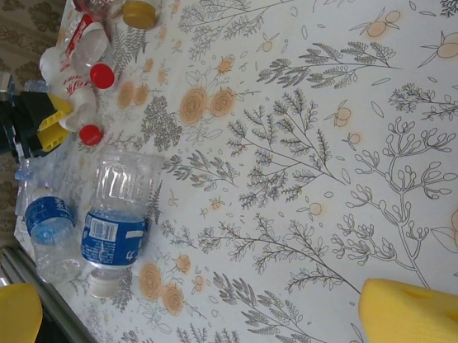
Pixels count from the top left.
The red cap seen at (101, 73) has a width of three centimetres.
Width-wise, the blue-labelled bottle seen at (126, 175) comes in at seven centimetres.
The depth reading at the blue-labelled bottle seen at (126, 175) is forty-two centimetres.
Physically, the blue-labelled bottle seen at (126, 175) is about seventeen centimetres in length.
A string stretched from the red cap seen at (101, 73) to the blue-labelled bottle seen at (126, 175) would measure fifteen centimetres.
